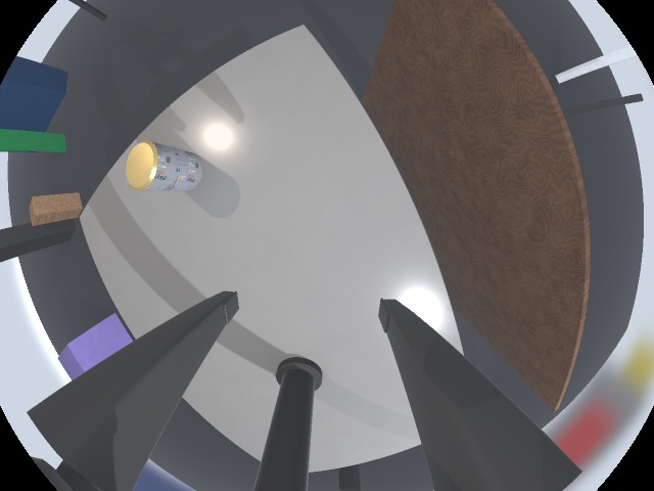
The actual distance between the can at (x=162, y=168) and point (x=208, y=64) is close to 107cm.
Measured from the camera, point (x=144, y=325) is 39cm away.
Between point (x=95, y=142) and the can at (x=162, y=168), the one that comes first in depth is the can at (x=162, y=168).
